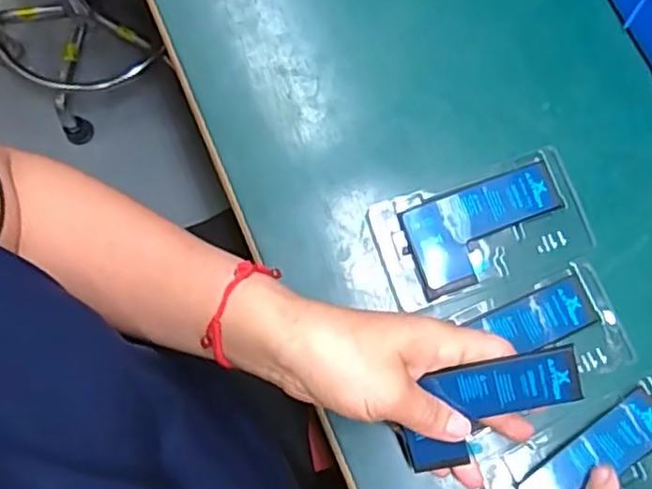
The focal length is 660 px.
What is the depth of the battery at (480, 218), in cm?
41.4
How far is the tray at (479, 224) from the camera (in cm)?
41.5
